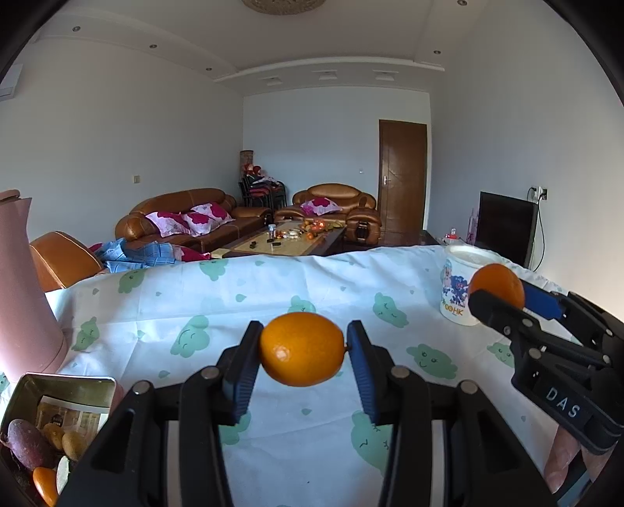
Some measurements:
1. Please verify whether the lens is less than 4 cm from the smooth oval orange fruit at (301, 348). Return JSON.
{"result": false}
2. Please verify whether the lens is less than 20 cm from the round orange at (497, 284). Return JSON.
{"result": true}
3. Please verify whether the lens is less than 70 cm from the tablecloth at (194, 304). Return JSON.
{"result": true}
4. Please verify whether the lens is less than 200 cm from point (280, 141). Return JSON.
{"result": false}
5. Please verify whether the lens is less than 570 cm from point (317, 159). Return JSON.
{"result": true}
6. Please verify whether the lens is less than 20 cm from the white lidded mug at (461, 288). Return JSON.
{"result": false}
